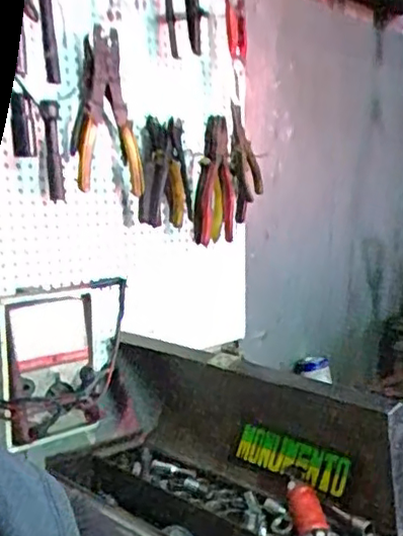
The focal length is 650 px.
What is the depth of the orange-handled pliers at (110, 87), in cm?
88.0
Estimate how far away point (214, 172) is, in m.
1.020
